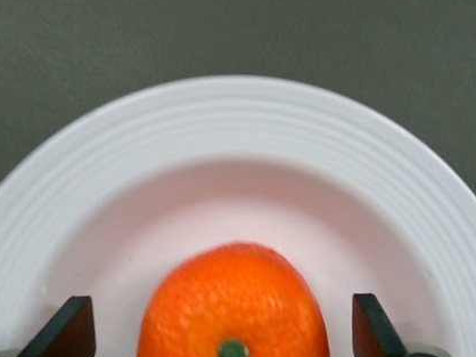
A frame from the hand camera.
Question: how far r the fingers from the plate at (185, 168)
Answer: 0.061 m

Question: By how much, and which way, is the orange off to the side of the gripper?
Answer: 0.004 m right

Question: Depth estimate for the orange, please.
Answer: 0.133 m

